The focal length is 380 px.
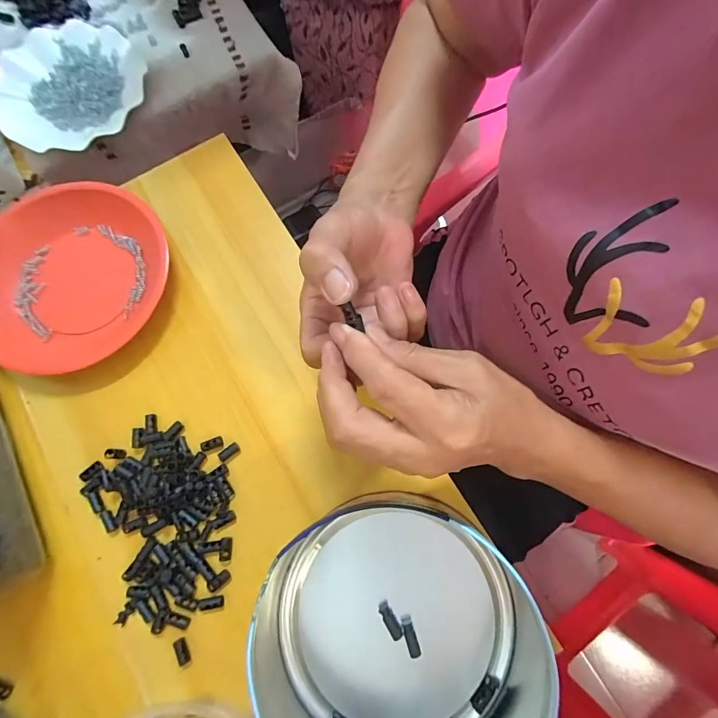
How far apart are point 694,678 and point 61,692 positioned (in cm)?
106.5

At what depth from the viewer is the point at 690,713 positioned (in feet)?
2.242

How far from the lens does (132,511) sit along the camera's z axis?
1.089 ft

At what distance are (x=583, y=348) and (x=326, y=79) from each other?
24.13 inches

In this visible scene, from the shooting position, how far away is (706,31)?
13.4 centimetres

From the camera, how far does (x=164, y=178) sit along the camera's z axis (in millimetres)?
416

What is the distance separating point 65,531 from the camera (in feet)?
1.100

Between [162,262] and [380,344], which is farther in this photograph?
[162,262]

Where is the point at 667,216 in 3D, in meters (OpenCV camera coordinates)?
(0.137, -0.063, 0.166)

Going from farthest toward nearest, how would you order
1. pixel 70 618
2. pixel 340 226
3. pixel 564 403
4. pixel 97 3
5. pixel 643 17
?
1. pixel 97 3
2. pixel 70 618
3. pixel 564 403
4. pixel 340 226
5. pixel 643 17

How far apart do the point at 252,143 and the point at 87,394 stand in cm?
47.9

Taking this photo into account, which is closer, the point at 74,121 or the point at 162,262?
the point at 162,262

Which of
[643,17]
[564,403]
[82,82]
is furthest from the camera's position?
[82,82]

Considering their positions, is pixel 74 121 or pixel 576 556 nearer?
pixel 74 121

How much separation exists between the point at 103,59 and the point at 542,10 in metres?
0.549

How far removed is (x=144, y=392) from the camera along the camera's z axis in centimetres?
35.7

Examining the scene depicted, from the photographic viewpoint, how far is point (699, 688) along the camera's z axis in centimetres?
71.1

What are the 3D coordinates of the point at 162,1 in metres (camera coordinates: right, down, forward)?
(-0.263, -0.480, 0.526)

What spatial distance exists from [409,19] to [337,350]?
0.303m

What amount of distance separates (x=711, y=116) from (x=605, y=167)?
0.038 m

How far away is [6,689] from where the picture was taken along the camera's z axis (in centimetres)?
30.7

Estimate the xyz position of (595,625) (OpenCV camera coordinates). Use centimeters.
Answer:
(41.1, 46.3, 63.6)

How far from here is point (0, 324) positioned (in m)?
0.373
